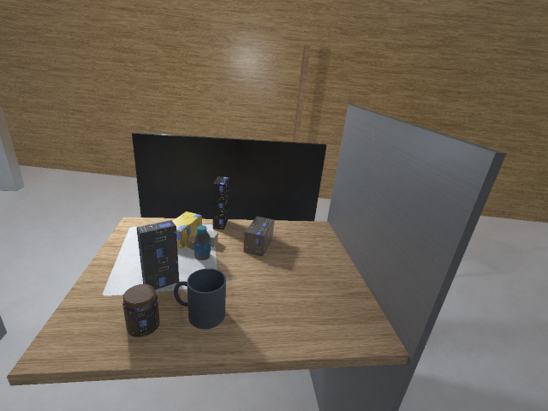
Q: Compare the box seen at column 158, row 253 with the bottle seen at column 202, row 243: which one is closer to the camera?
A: box
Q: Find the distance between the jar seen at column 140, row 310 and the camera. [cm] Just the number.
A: 63
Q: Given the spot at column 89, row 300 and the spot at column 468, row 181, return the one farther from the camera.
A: spot at column 89, row 300
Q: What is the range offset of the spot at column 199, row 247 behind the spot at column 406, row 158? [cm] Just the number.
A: 21
